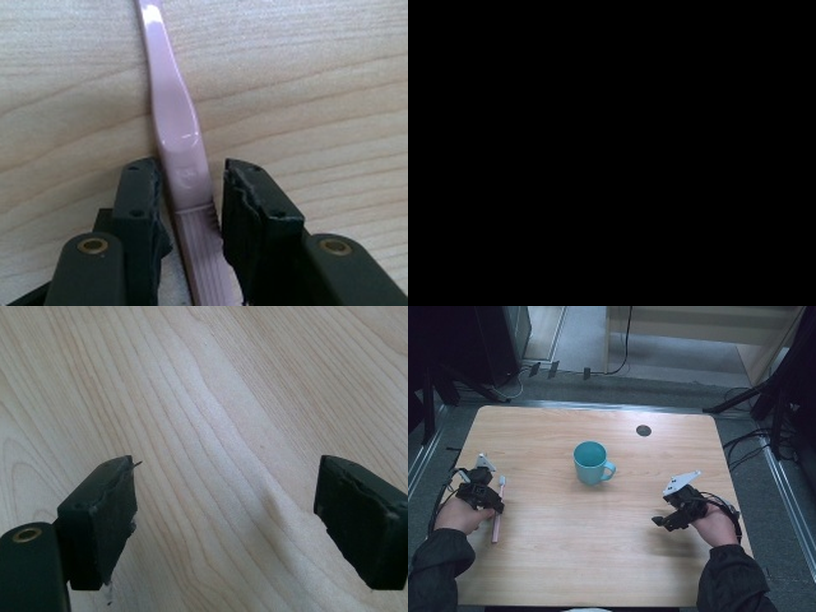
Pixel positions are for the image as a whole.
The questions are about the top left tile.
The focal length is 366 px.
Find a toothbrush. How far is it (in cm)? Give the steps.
Pixel: (172, 110)
Opposite edges: (169, 189), (210, 180)
Span in pixels = √((210 - 169)² + (189 - 180)²) = 42 px
Real span ≈ 1.1 cm
Distance from the camera = focal length · real span / span in pixels = 366 · 1.1 / 42 = 9.6 cm
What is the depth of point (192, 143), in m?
0.100
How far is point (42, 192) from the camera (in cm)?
10.2
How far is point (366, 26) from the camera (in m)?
0.106
